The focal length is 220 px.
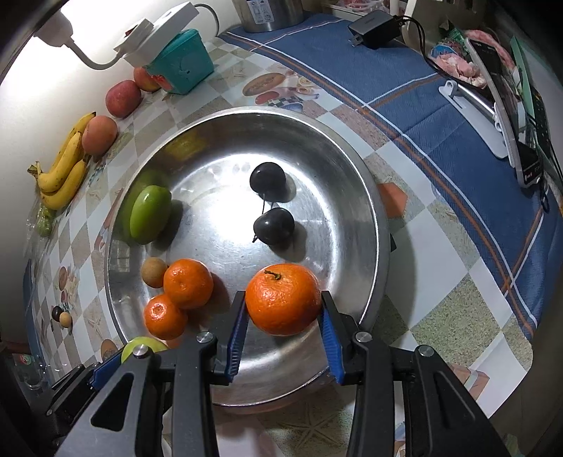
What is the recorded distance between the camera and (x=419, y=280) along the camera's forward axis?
0.128 m

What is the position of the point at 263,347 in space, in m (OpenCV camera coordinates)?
(-0.012, 0.075, 0.141)

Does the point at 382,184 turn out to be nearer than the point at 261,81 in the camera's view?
Yes

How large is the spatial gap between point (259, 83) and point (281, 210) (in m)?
0.180

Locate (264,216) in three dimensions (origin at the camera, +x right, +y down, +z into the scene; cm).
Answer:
(-1.0, -1.7, 14.1)

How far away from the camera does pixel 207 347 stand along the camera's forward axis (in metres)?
0.072

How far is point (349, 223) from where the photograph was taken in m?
0.136

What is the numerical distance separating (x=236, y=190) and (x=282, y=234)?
65mm

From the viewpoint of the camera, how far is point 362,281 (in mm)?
116

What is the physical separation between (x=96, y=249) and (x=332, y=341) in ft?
0.975

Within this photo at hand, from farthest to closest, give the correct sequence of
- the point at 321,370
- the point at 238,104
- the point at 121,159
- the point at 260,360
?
the point at 121,159, the point at 238,104, the point at 260,360, the point at 321,370

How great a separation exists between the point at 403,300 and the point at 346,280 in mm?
46

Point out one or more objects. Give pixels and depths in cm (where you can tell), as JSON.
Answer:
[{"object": "green fruit", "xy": [150, 213], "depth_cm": 15.8}, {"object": "teal box", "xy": [182, 63]}, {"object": "black charger", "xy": [375, 27]}, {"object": "round steel tray", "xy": [366, 197], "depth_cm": 11.9}, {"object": "small brown fruit", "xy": [154, 271], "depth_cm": 15.4}]

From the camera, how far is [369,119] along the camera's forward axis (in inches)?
6.46

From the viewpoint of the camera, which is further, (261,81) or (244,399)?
(261,81)

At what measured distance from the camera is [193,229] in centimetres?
17.7

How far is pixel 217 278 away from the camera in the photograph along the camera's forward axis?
0.531ft

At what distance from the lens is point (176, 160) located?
0.180 m
